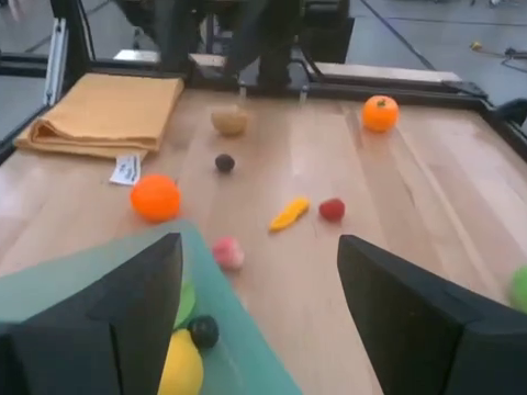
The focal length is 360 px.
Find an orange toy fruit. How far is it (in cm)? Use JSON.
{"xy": [155, 196], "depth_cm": 36.6}
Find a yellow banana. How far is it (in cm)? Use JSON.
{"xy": [295, 209], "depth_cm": 39.4}
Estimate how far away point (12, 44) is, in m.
2.945
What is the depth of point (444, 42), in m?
3.887
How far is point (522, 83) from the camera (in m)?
3.007
